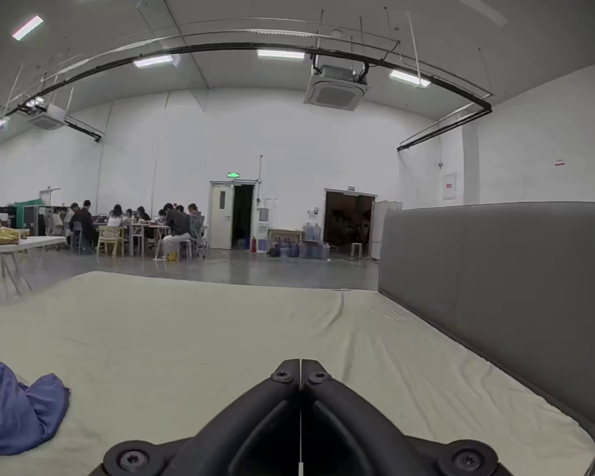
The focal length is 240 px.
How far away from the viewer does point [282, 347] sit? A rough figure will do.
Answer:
0.7 m.
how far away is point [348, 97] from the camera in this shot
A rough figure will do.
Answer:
3.9 m.
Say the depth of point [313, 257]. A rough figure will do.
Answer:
6.6 m.
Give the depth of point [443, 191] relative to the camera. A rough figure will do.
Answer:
7.4 m.
